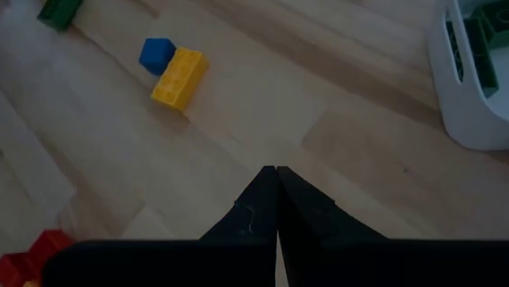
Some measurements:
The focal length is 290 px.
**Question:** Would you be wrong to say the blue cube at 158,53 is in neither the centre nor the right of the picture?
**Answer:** no

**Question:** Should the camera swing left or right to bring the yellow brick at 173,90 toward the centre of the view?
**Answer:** left

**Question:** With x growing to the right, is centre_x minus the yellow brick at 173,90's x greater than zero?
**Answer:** yes

